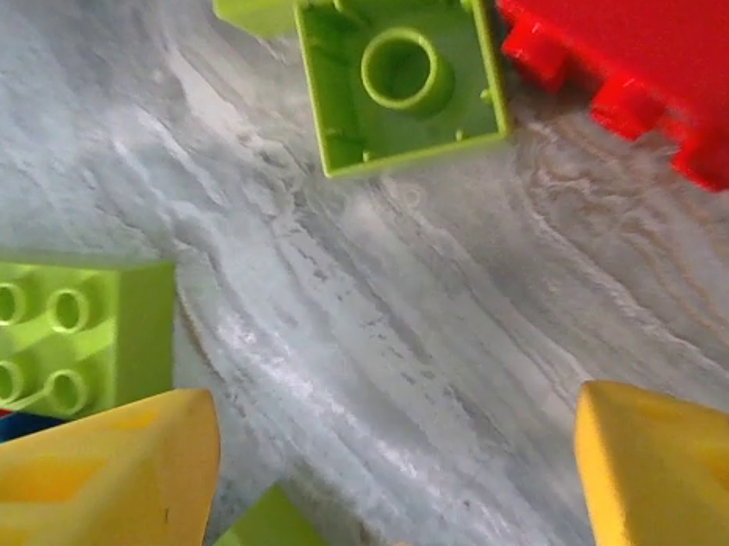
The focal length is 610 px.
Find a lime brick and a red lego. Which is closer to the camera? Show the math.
Lime brick: pixel (46, 335), depth ≈ 12.6 cm
Red lego: pixel (703, 53), depth ≈ 8.0 cm
Compare the depths: 8.0 < 12.6
Closer: red lego
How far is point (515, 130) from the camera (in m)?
0.118
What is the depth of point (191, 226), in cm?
13.9
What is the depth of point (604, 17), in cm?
8.4
